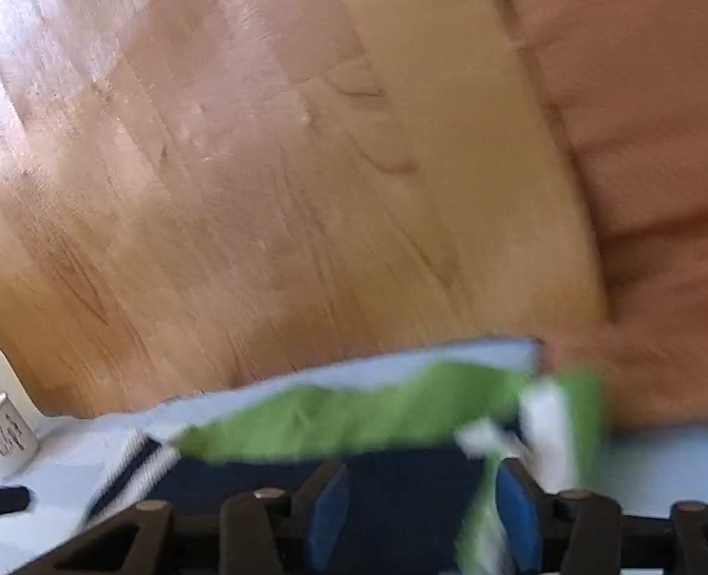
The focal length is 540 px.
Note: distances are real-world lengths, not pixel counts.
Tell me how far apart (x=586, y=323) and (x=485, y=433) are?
11.7 cm

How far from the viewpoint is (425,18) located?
282 mm

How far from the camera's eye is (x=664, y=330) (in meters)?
0.27

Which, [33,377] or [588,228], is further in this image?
[33,377]

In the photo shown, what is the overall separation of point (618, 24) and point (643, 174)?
9.1cm

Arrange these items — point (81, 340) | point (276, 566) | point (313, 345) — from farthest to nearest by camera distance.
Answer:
point (81, 340), point (313, 345), point (276, 566)

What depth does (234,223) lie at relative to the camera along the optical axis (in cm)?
39.6

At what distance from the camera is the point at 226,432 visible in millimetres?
380

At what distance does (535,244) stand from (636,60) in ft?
0.43

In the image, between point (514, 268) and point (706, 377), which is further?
point (514, 268)

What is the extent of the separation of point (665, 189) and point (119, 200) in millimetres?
408

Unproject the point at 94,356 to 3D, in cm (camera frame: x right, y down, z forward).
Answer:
(-28.9, 6.8, 54.7)

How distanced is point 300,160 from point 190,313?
0.18 meters

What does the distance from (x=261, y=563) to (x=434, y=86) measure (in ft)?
0.94

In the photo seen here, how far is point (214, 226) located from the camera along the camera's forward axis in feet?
1.32

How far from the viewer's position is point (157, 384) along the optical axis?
52.7 cm

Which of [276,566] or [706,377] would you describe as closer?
[276,566]

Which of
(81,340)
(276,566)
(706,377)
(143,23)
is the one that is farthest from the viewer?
(81,340)

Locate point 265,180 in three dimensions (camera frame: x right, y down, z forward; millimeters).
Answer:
(-62, -75, 368)

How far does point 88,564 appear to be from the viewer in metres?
0.07

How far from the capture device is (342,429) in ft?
1.03

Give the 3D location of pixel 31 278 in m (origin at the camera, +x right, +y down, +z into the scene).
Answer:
(-0.360, -0.021, 0.524)

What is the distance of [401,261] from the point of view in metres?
0.36
